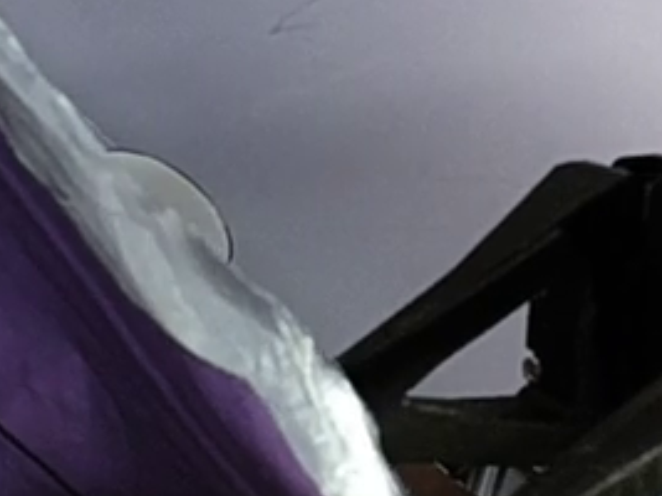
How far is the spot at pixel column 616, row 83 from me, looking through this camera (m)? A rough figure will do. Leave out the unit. 0.53
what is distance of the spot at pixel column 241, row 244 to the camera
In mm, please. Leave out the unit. 666
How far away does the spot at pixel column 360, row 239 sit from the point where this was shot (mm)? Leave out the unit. 633
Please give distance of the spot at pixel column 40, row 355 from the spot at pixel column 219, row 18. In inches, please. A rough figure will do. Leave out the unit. 21
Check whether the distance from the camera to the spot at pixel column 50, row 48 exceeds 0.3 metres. Yep
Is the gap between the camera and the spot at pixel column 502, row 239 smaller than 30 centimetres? Yep
